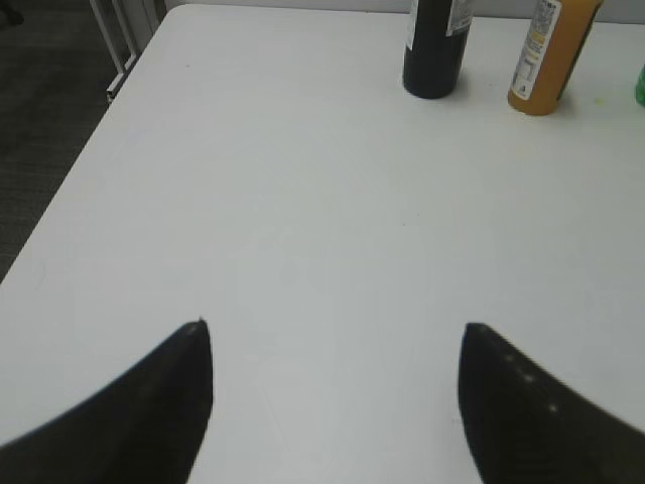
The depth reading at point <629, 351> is 34 cm.
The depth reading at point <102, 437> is 7 cm.
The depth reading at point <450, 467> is 30 cm.
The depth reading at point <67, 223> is 42 cm.
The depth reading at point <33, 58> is 181 cm.
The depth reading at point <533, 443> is 8 cm.
